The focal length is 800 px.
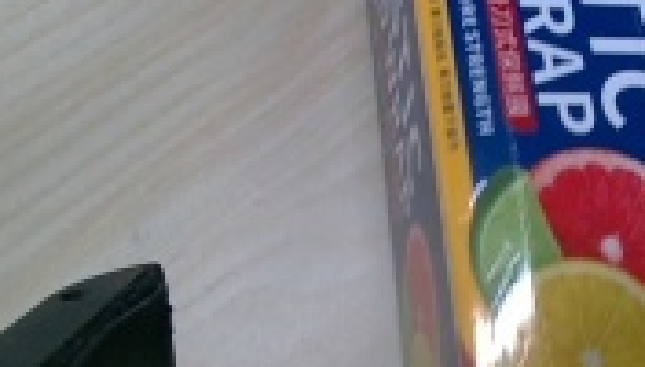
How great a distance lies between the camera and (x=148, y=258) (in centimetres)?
17.3

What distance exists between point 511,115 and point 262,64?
8.6 centimetres

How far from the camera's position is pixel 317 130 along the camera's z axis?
187 millimetres

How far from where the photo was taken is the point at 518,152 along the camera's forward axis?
4.67 inches

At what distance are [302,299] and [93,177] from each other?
0.05 metres

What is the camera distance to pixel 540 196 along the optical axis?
0.12 m

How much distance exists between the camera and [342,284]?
171mm

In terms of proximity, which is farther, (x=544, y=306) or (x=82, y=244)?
(x=82, y=244)

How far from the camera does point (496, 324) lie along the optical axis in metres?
0.11

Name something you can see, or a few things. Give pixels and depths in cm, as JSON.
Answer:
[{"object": "box", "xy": [573, 284], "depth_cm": 11.0}]

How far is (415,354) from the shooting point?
14.5 centimetres

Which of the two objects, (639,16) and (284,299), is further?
(284,299)

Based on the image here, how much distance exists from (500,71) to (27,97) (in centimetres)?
11.1

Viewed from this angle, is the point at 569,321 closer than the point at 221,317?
Yes

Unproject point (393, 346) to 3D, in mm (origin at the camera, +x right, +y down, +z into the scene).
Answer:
(15, 34, 165)

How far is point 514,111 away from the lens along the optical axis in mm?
122

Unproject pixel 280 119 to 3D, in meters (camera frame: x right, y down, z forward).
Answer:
(-0.009, -0.014, 0.188)
